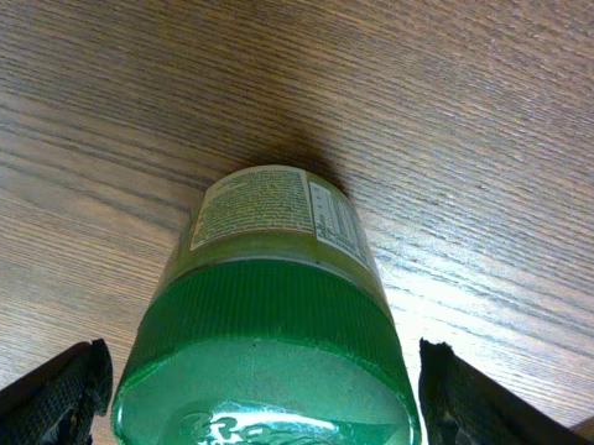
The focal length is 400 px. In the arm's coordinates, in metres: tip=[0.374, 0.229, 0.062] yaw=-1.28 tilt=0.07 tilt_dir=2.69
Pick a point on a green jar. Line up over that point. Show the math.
Green jar: pixel (266, 366)
Going straight down, the gripper lands at: (253, 368)
Offset right in the image ≈ 0.004 m
Offset up in the image ≈ 0.017 m
Image right, in the arm's axes = (cos(yaw), sin(yaw)) = (cos(-1.28), sin(-1.28)) = (0.287, -0.958)
Image up, in the arm's axes = (-sin(yaw), cos(yaw)) = (0.958, 0.287)
Move = offset right × image right + offset up × image up = 0.004 × (0.287, -0.958) + 0.017 × (0.958, 0.287) = (0.017, 0.001) m
Goal = tip + move = (0.374, 0.229) + (0.017, 0.001) = (0.391, 0.230) m
Distance to move = √(0.017² + 0.001²) = 0.017 m
Lined up before moving (within 0.02 m)? 0.017 < 0.02, so yes
